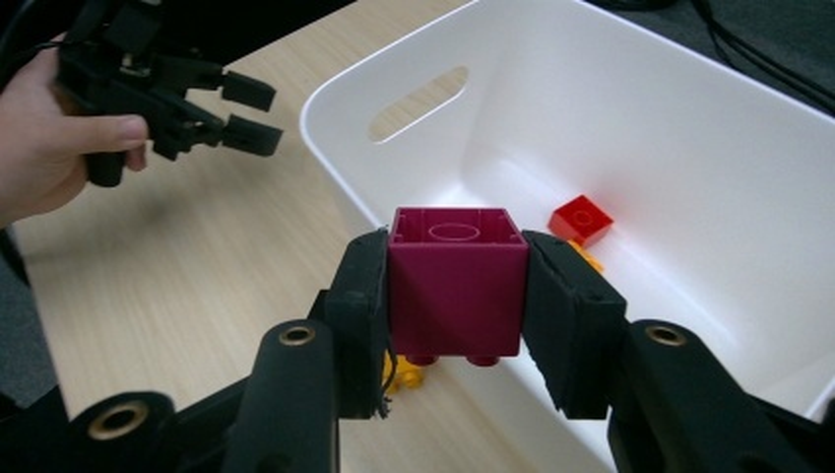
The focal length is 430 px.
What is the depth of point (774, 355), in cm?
24.3
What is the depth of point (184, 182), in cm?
39.5
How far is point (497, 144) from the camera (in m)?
0.355
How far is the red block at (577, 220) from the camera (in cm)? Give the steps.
Physical size ≈ 3.5 cm
Edge pixels: (561, 204), (596, 239)
Size in pixels = √((596 - 561)² + (239 - 204)²) = 49 px
Distance = focal length × physical size / size in pixels = 430 × 3.5 / 49 = 30.7 cm
